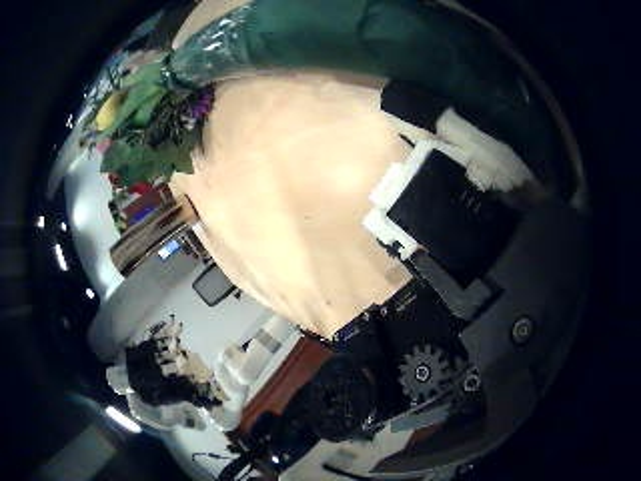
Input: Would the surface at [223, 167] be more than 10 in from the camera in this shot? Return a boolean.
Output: false
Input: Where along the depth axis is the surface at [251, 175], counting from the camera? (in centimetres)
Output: around 13.5 cm
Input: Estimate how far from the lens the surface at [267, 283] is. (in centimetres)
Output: around 31.5 cm
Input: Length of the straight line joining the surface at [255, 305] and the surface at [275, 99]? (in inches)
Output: around 91.5 in
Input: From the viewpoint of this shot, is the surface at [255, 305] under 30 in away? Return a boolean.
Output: false
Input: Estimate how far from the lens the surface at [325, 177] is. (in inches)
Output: around 3.8 in
